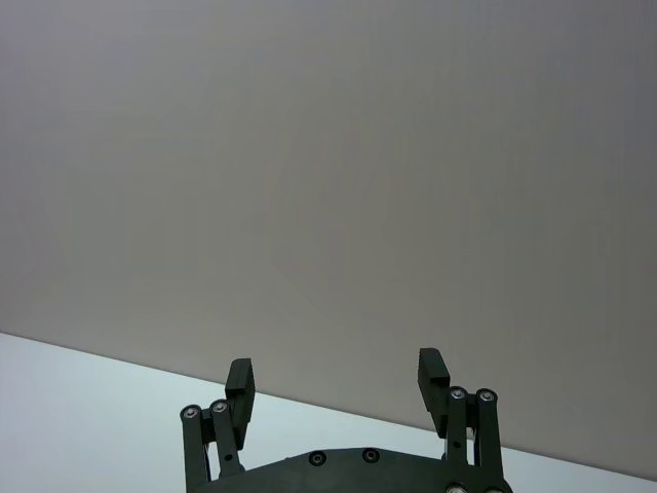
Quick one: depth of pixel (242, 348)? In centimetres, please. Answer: Approximately 46.5 centimetres
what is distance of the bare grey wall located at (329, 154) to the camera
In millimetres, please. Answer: Approximately 351 millimetres
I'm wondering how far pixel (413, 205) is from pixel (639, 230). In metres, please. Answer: Approximately 0.156 metres
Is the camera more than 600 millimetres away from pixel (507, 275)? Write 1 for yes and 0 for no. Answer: 0
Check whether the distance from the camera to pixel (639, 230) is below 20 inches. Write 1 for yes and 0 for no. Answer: 1
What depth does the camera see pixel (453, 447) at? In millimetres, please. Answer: Approximately 126 millimetres
